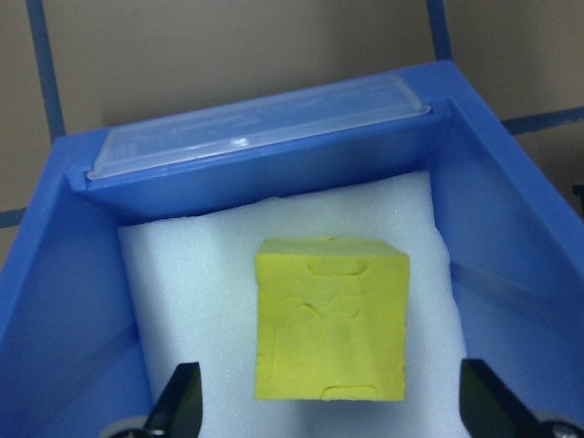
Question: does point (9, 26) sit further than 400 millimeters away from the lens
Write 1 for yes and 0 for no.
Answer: 0

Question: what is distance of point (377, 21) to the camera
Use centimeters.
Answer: About 23.8 centimeters.

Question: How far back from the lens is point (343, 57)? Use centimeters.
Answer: 24.0 centimeters from the camera.

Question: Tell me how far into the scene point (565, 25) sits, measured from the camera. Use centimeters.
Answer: I'd estimate 23.3 centimeters.

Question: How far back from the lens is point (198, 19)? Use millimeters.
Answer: Roughly 235 millimeters.

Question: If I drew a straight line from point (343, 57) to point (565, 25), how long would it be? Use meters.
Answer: Just about 0.124 meters.

